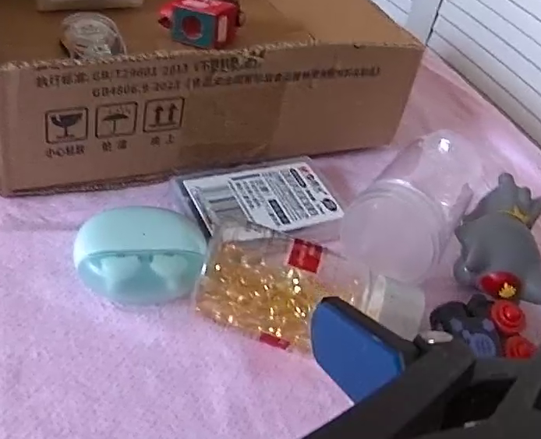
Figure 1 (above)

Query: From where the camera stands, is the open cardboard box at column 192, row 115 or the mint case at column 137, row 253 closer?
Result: mint case
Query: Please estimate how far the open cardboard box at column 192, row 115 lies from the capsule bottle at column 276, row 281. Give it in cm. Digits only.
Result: 10.5
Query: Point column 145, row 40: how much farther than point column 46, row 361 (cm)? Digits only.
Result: 16.6
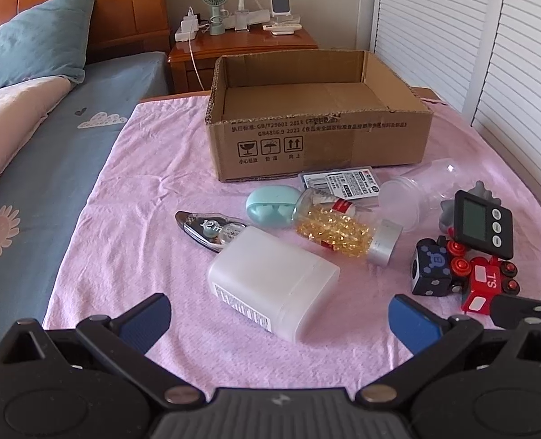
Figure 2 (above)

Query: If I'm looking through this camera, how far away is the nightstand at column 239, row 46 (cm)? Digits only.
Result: 94.3
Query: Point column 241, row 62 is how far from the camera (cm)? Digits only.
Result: 50.0
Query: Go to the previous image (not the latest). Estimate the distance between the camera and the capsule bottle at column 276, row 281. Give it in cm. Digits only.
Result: 22.4
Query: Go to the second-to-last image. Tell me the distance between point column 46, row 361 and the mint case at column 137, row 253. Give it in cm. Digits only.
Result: 6.0
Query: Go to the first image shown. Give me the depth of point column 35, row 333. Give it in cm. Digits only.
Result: 22.2
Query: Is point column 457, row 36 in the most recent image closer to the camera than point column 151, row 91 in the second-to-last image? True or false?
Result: False.
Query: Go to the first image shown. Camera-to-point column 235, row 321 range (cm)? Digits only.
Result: 23.2
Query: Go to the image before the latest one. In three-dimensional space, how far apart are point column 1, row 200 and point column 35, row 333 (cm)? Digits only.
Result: 8.4
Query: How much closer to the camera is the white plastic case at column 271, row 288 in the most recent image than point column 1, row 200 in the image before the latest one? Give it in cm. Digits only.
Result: 4.1
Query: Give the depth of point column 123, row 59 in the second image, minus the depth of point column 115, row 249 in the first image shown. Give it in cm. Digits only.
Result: 74.4
